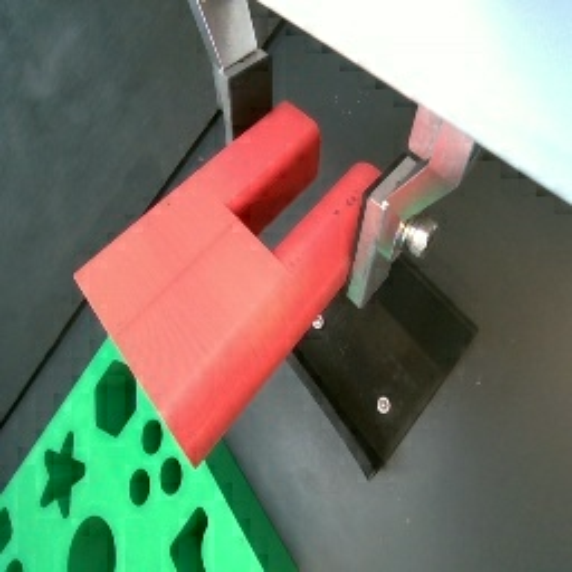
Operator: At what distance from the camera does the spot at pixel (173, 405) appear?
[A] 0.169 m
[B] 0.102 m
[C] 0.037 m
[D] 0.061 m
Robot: [B]
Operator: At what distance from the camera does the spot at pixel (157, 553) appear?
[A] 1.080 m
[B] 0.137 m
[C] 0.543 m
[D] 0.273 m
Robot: [D]
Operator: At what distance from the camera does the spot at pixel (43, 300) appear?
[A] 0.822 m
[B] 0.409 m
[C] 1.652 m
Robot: [B]
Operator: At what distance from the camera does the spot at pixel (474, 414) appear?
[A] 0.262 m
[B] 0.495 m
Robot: [A]
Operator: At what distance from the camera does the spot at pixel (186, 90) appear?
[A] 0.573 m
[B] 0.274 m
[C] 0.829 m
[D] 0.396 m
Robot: [D]
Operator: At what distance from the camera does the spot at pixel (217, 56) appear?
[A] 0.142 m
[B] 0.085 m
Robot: [A]
